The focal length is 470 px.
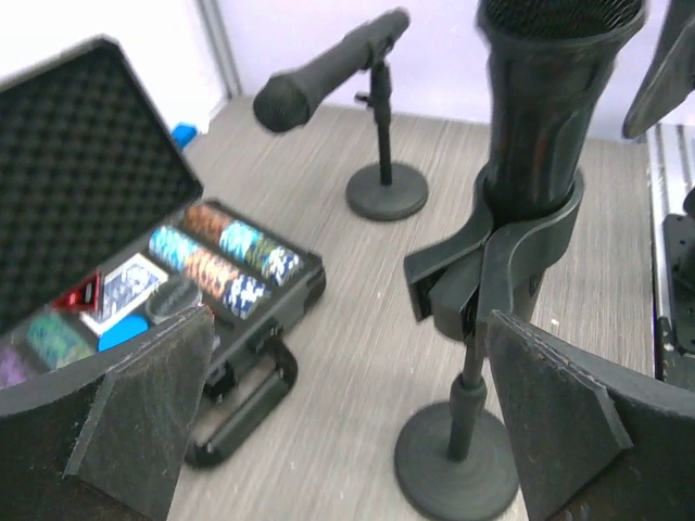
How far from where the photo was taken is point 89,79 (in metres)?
0.50

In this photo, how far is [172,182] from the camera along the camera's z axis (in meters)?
0.60

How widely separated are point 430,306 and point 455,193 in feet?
1.54

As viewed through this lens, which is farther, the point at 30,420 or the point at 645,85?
the point at 645,85

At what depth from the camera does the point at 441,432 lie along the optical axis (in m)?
0.42

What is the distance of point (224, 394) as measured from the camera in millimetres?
456

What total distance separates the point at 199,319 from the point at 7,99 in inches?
17.95

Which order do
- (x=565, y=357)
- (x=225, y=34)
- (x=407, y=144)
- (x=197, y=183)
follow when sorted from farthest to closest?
1. (x=225, y=34)
2. (x=407, y=144)
3. (x=197, y=183)
4. (x=565, y=357)

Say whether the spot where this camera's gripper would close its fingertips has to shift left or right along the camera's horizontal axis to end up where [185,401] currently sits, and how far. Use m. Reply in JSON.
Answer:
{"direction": "left", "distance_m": 0.043}

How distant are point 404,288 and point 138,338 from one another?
452 mm

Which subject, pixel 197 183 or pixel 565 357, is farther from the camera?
pixel 197 183

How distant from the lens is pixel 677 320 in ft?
1.55

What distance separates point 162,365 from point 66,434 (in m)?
0.04

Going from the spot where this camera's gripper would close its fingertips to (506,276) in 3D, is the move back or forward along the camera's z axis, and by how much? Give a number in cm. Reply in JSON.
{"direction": "forward", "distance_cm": 3.5}

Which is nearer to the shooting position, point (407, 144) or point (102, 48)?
point (102, 48)

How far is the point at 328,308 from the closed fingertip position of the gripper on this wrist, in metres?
0.40

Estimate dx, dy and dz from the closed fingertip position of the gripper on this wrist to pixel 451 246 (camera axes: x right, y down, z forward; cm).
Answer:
(4.5, -2.5, 5.2)

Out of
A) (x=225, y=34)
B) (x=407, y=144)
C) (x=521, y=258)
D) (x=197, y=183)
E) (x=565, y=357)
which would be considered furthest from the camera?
(x=225, y=34)

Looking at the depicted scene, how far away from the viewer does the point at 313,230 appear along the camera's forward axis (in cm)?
63.0

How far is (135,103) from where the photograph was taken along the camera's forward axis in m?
0.54

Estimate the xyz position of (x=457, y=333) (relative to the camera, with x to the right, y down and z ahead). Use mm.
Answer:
(46, 31, 196)

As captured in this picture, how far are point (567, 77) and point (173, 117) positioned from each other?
30.14 inches

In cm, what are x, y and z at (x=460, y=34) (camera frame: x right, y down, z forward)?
(17.2, -34.2, 70.4)

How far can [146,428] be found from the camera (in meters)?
0.10

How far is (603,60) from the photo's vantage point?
0.14m

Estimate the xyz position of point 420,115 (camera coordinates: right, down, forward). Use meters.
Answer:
(0.129, -0.255, 0.823)

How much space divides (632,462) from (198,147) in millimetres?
812
